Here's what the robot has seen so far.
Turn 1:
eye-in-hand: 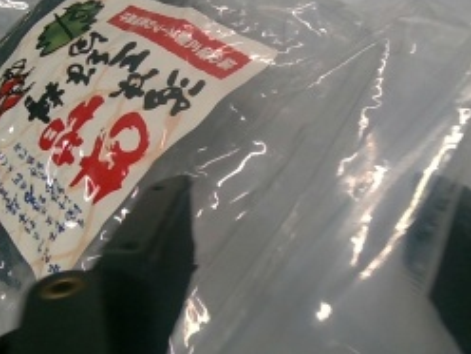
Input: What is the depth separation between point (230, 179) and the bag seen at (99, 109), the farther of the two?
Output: 20 mm
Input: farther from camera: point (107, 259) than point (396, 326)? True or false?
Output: False
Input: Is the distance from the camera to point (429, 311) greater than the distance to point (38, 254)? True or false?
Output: False
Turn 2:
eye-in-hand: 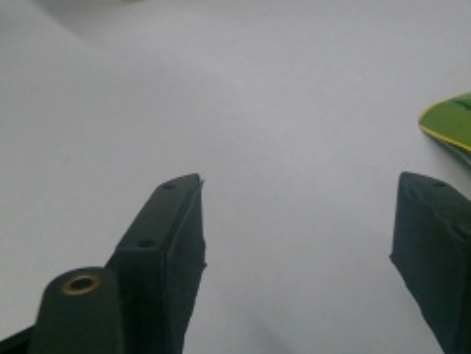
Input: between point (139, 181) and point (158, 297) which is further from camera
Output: Point (139, 181)
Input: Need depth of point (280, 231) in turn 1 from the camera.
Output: 91 mm
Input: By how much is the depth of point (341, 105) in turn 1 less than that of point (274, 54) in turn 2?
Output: 169 mm
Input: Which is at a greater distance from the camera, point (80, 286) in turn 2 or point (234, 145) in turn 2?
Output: Point (234, 145) in turn 2
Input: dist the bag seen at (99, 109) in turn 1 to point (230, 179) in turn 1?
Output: 54 mm
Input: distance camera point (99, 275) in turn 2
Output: 69 mm
